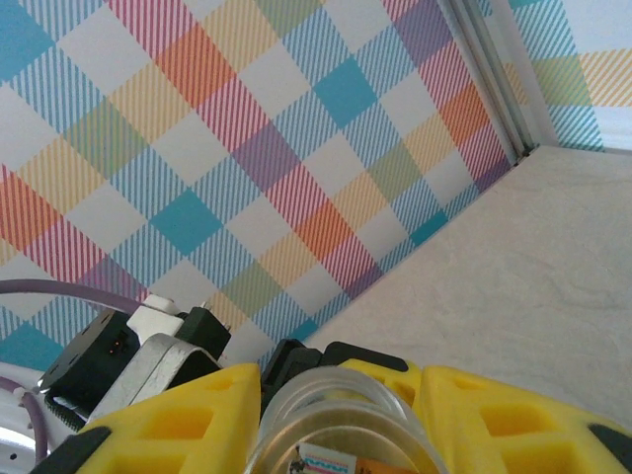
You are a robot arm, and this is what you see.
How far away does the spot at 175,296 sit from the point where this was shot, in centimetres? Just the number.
68.7
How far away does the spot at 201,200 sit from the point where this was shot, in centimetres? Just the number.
64.7
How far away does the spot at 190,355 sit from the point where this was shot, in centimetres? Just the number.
13.4
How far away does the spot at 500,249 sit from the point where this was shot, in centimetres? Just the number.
59.8
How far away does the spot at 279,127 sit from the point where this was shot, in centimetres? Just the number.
64.5
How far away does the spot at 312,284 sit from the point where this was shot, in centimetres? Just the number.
76.2
